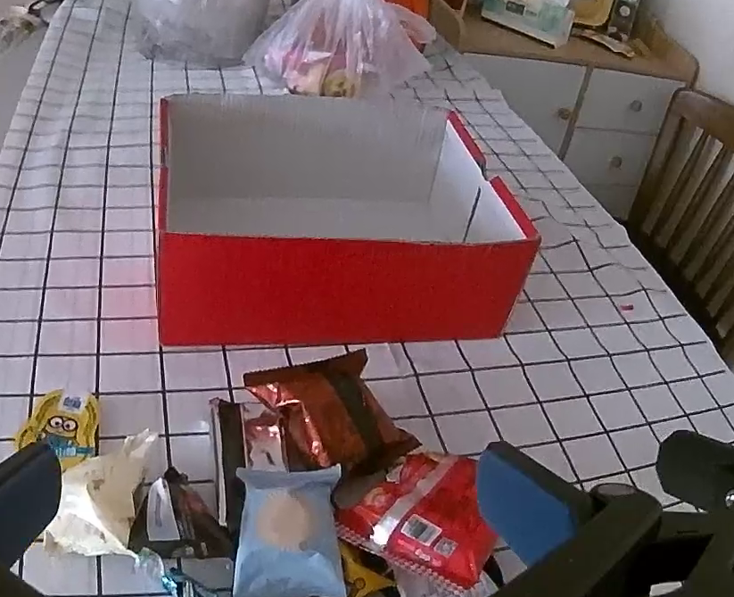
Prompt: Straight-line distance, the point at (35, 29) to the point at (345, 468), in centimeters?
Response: About 89.6 cm apart.

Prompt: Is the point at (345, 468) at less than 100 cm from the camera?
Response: Yes

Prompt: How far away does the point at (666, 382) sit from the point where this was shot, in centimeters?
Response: Around 56.3 cm.

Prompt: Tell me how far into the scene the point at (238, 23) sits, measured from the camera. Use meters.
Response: It's about 0.850 m away.

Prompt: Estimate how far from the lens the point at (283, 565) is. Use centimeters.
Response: It's 34.2 cm away.

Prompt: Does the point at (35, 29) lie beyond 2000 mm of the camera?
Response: No

